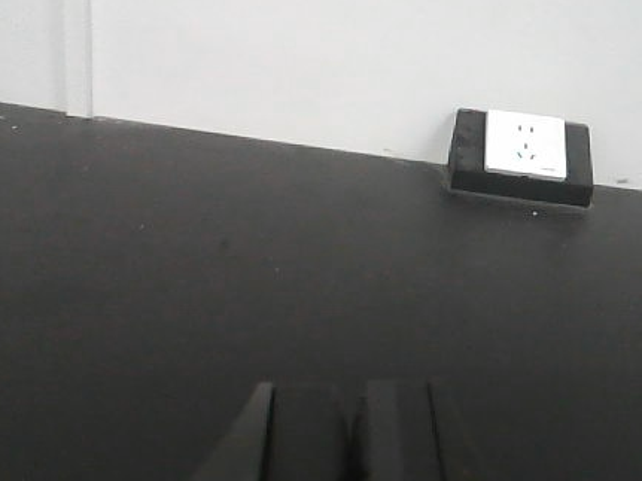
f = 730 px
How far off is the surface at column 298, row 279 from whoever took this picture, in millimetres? 545 millimetres
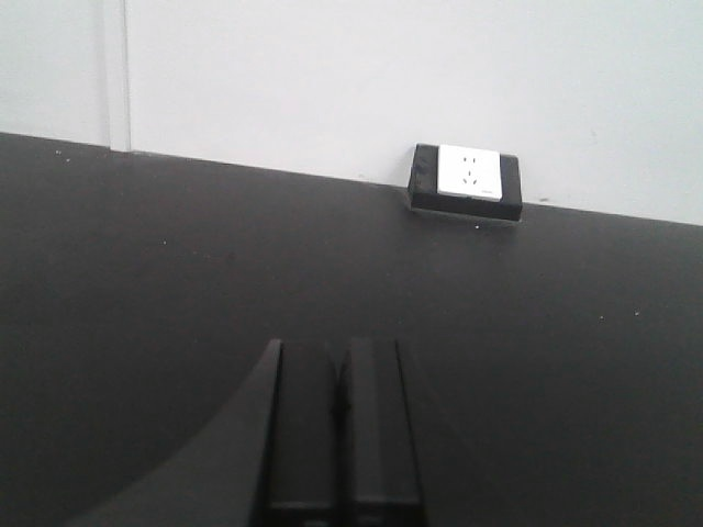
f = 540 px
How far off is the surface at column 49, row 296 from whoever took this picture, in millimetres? 437 millimetres
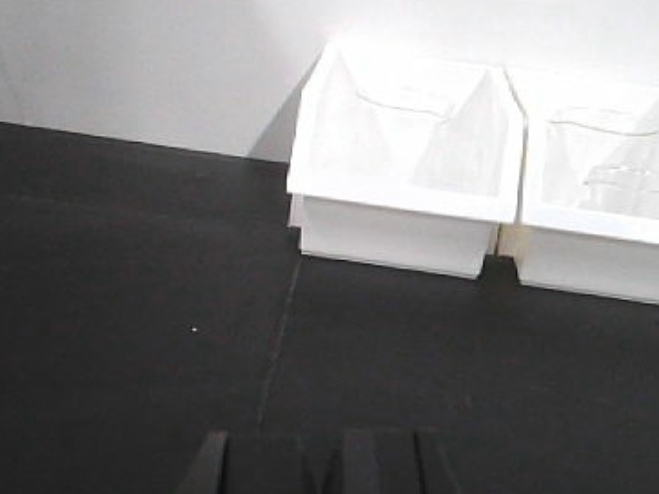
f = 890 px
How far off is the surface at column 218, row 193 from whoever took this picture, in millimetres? 726 millimetres
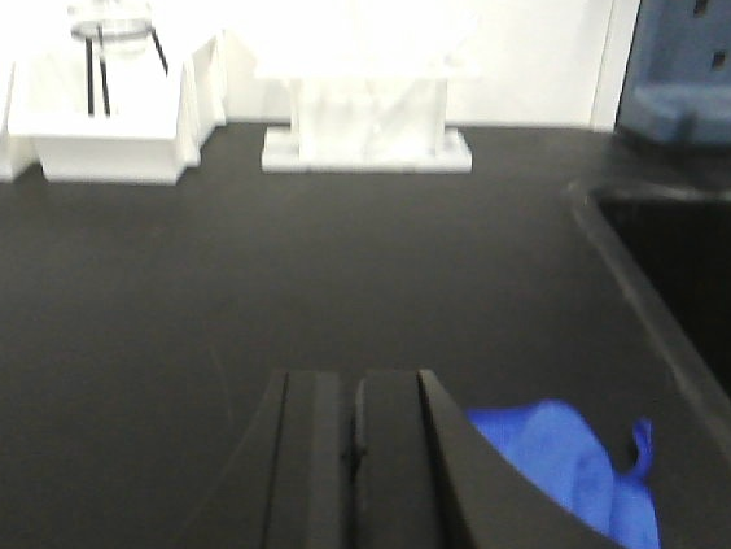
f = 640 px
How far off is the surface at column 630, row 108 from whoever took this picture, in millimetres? 764 millimetres
